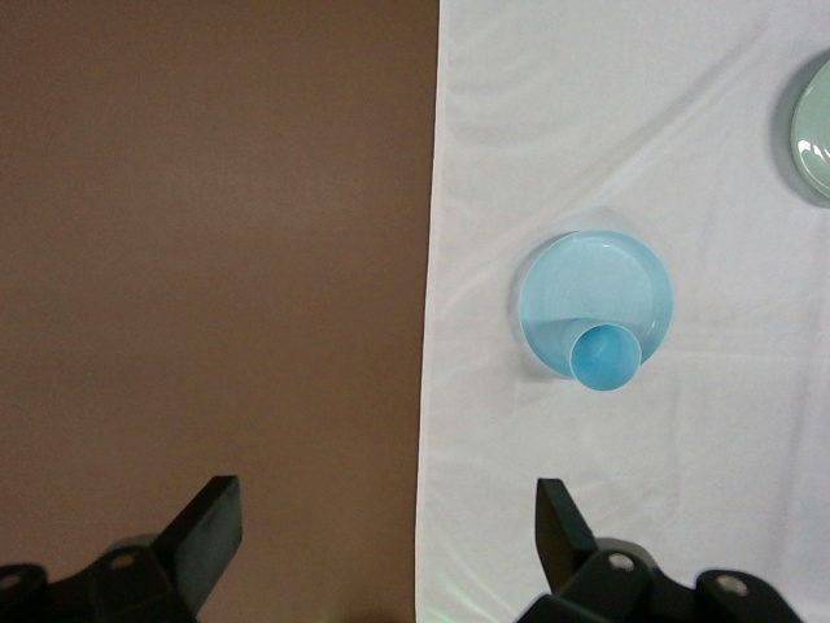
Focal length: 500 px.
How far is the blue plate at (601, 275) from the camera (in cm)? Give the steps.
Actual span ≈ 18.7 cm
Edges: (520, 314), (670, 285)
Apparent span = √((670 − 520)² + (314 − 285)²) = 153 px
Depth = focal length × actual span ÷ apparent span = 500 × 18.7 ÷ 153 = 61.1 cm
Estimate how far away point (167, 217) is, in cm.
62.1
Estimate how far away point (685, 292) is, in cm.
61.7
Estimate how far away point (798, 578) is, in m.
0.670
